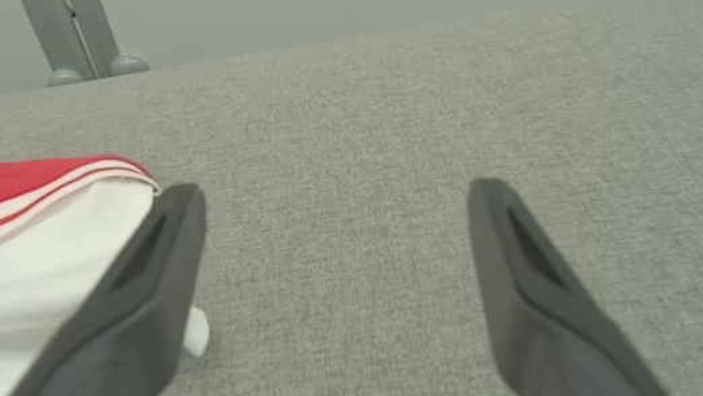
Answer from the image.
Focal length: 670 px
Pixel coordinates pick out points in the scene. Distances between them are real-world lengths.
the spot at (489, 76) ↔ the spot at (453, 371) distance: 17.3 cm
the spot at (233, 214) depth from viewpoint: 25.2 cm
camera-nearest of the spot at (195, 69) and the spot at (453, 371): the spot at (453, 371)
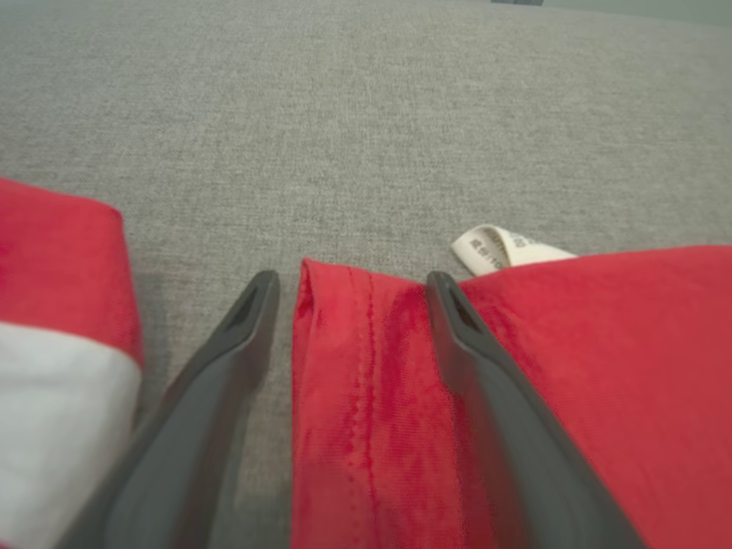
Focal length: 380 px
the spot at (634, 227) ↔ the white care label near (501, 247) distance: 4.7 cm
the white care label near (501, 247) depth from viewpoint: 10.6 cm
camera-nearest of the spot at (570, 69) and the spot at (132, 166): the spot at (132, 166)
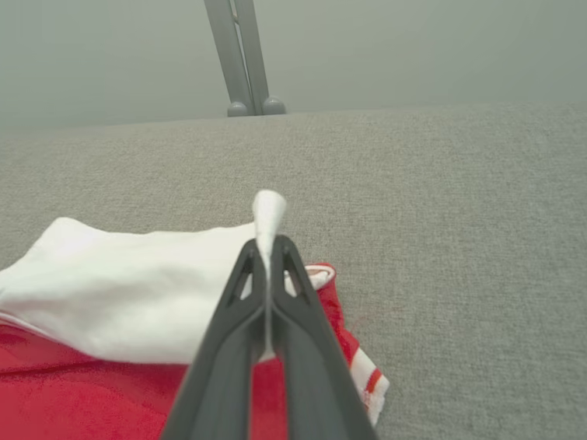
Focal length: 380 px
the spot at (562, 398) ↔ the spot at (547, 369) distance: 1.2 cm
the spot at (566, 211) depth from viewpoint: 23.6 cm
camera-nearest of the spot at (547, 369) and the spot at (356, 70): the spot at (547, 369)
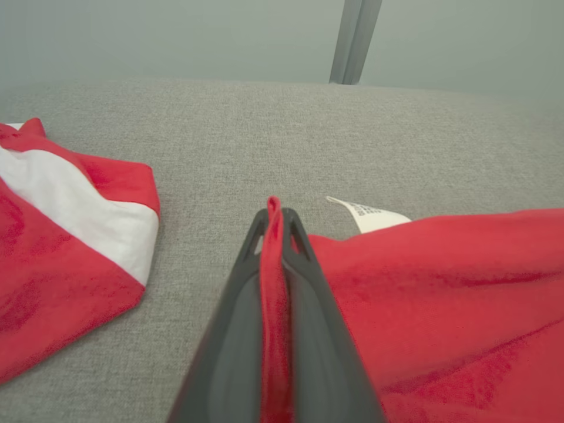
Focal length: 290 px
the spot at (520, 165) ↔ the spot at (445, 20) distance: 48.9 cm
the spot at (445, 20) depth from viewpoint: 56.7 cm
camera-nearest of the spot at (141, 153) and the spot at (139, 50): the spot at (141, 153)
